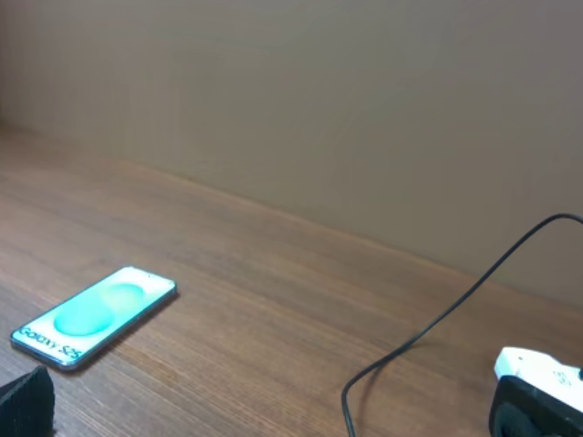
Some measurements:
Input: is the camera less than 60 cm away from the spot at pixel (9, 118)
Return a boolean.
Output: False
Input: How far away does the spot at pixel (501, 4) sit from the point where this was shot? [cm]
Output: 50
Input: Determine whether the spot at pixel (562, 265) is positioned at a distance of less than 100 cm from the camera. Return a boolean.
Output: True
Input: Tell me how far into the scene the spot at pixel (307, 390) sits, measured from the camera. [cm]
Output: 36
Input: Tell me the distance from the viewpoint to the spot at pixel (533, 58). [cm]
Output: 50
Input: What's the distance from my viewpoint to the spot at pixel (60, 108)? [cm]
Output: 87
